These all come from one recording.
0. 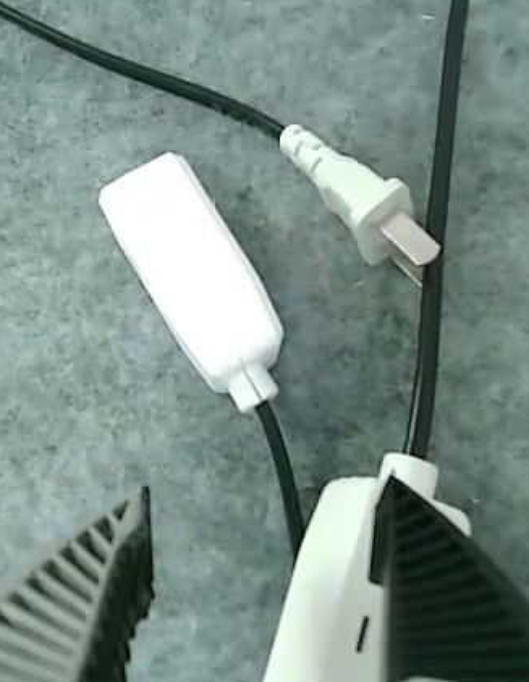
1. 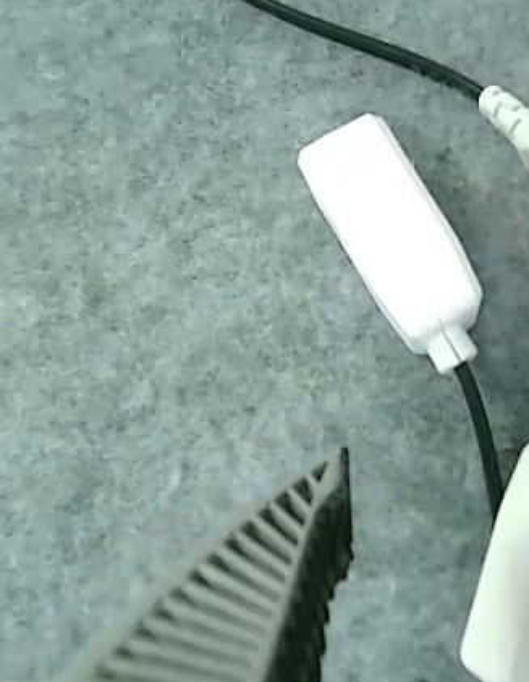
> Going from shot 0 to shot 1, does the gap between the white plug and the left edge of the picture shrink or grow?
grow
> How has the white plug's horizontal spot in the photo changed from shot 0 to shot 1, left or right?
right
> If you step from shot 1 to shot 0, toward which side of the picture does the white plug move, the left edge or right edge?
left edge
